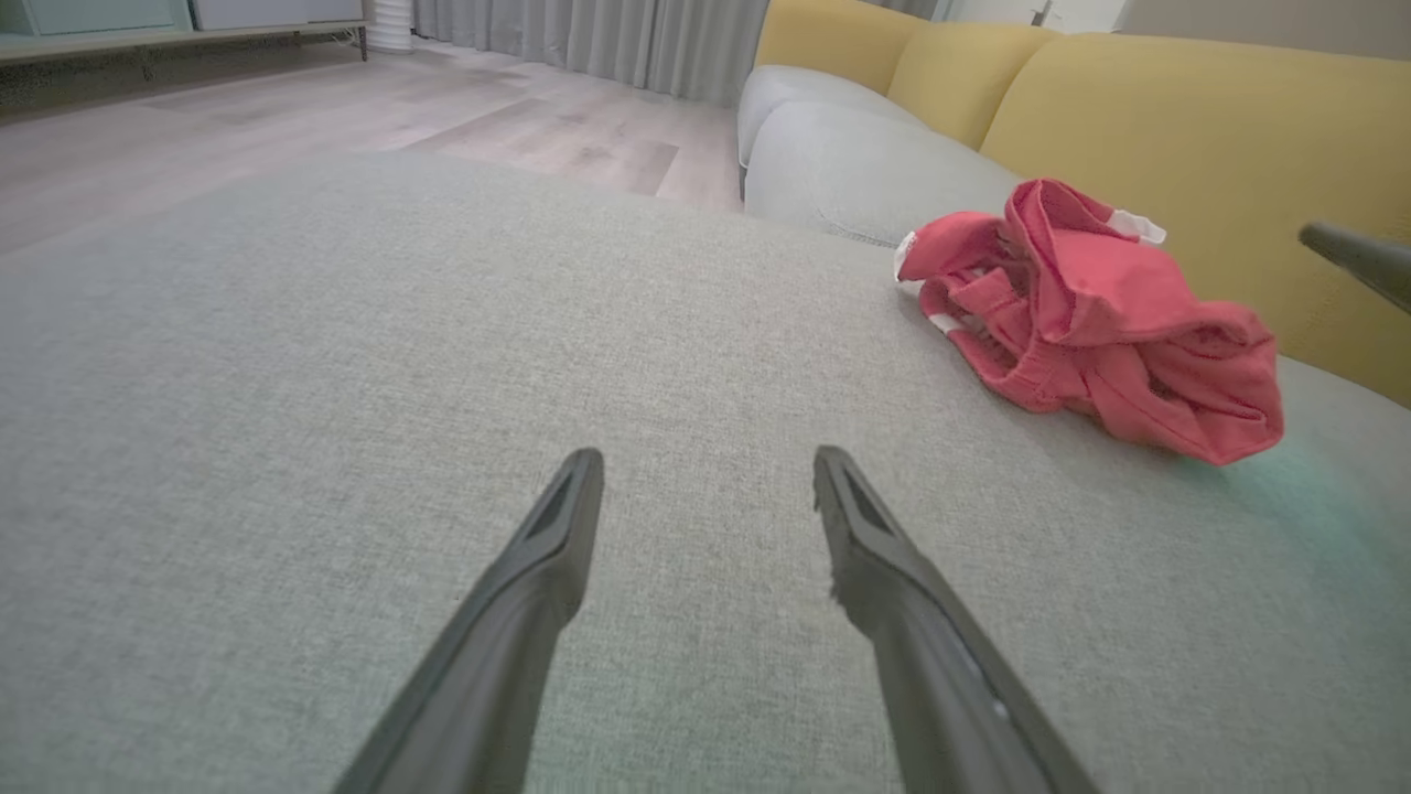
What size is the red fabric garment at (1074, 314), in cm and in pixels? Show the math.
Actual size ~ 17.8 cm
Opposite edges: (943, 217), (1259, 451)
Size in pixels = sqrt((1259 - 943)**2 + (451 - 217)**2) = 393 px
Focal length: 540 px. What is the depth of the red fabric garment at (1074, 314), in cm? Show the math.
Depth = focal length * actual size / size in pixels = 540 * 17.8 / 393 = 24.5 cm
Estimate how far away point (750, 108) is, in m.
1.942
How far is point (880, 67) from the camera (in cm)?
235.9
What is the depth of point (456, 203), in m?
0.333
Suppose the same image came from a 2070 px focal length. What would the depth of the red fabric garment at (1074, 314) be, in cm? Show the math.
Depth = focal length * actual size / size in pixels = 2070 * 17.8 / 393 = 93.8 cm
